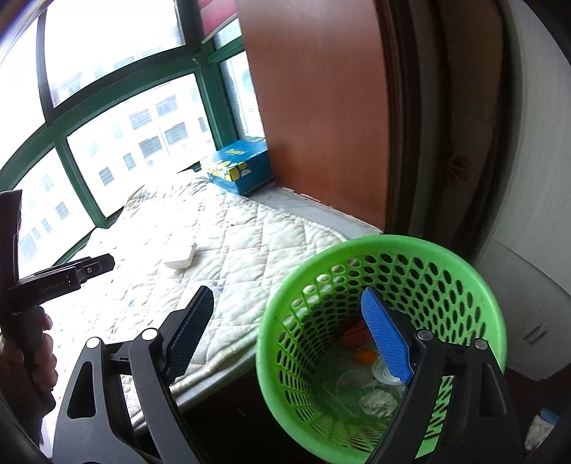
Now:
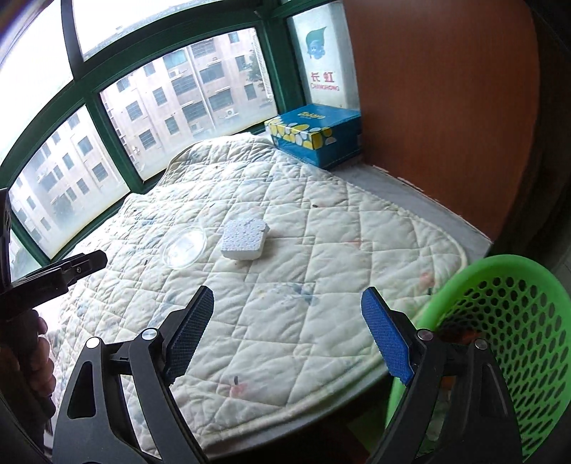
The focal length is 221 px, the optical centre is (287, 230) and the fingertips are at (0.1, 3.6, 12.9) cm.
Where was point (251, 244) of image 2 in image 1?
[183, 256]
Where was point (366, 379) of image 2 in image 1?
[261, 341]
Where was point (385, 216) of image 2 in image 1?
[282, 225]
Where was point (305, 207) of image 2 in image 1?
[225, 226]
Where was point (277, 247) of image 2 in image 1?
[202, 257]
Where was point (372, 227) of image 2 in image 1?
[271, 234]
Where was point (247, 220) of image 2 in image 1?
[182, 239]
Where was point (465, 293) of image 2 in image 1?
[335, 270]
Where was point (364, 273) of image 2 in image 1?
[261, 267]
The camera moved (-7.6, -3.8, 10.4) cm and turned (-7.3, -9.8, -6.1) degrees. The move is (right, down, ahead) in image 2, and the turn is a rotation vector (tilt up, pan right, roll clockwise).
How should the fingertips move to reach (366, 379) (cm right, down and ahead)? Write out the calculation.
In image 1: (261, 341)
Lens distortion: too large to triangulate
Estimated depth ≈ 16.5 cm
Right of the camera ≈ 7.5 cm
Down from the camera ≈ 14.2 cm
From the fingertips = (right, down, depth) - fingertips = (7.5, 14.2, 16.5) - (0.1, 3.6, 12.9) = (7.4, 10.6, 3.6) cm
Between the fingers? no
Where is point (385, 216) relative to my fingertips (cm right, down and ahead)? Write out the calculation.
In image 1: (282, 225)
Lens distortion: too large to triangulate
Estimated depth ≈ 29.3 cm
Right of the camera ≈ 14.0 cm
Down from the camera ≈ -2.1 cm
From the fingertips = (right, down, depth) - fingertips = (14.0, -2.1, 29.3) - (0.1, 3.6, 12.9) = (13.9, -5.7, 16.4) cm
Between the fingers? no
